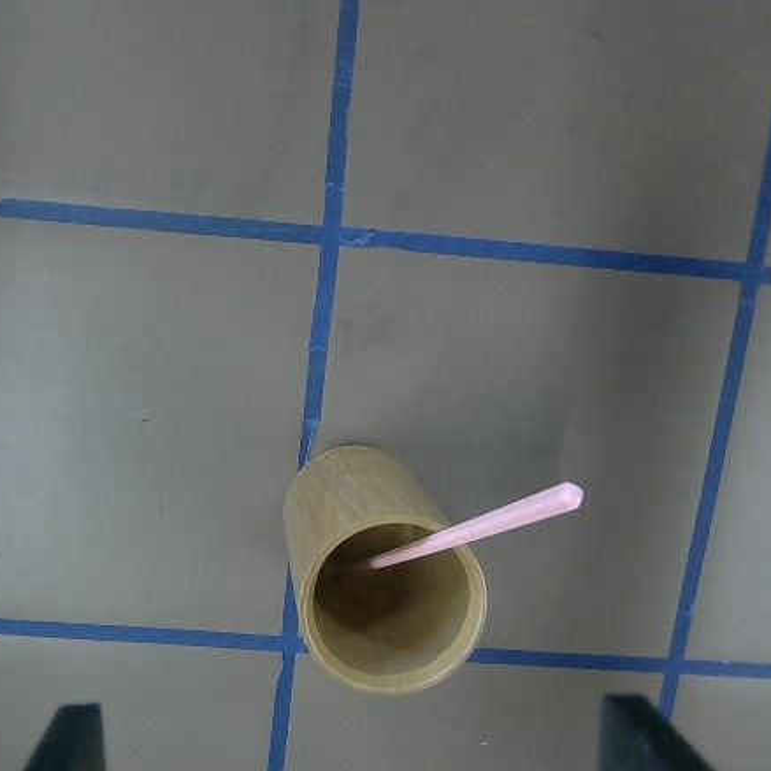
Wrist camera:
> Please estimate how far the cylinder lies ahead of the gripper tips along its pointing axis. Reply in plain English.
About 0.234m.
> In which lateral direction, left or right, does the cylinder sit relative to the gripper? Reply in plain English.
Right.
